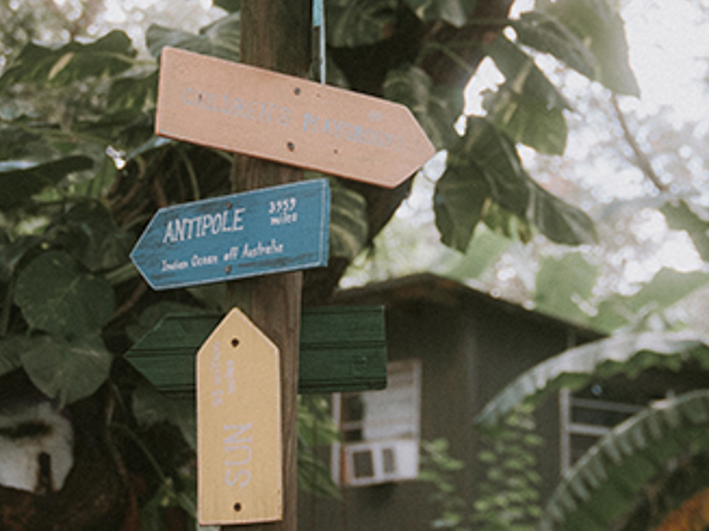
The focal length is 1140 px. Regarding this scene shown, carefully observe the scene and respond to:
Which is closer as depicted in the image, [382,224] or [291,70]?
[291,70]

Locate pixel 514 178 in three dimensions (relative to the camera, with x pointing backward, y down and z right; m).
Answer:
(-3.10, -0.24, 0.44)

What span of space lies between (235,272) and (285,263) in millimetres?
101

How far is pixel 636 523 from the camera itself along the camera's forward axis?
24.0ft

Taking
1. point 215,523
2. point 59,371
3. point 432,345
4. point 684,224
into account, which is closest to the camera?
point 215,523

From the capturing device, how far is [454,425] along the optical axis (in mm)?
11355

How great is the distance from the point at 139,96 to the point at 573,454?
33.4ft

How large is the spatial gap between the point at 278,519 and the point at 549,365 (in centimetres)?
554

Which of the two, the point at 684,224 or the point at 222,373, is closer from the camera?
the point at 222,373

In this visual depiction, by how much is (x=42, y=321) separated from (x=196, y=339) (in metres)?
0.72

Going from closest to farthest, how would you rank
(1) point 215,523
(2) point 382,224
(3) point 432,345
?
(1) point 215,523, (2) point 382,224, (3) point 432,345

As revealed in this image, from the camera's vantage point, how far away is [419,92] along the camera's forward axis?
114 inches

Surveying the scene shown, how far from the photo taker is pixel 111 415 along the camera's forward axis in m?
2.99

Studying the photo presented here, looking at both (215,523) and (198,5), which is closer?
(215,523)

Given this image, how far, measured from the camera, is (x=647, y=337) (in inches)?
271

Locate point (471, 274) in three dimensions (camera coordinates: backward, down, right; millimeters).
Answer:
(-12150, 92, 1252)

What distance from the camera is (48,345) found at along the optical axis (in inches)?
106

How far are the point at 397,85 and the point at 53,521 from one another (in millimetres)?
1360

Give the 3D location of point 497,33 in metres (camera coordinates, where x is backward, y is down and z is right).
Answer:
(-3.15, -0.65, 0.40)

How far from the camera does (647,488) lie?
7426mm

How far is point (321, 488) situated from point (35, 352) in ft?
3.79

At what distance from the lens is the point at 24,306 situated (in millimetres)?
2687

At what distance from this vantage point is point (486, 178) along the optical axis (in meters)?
3.14
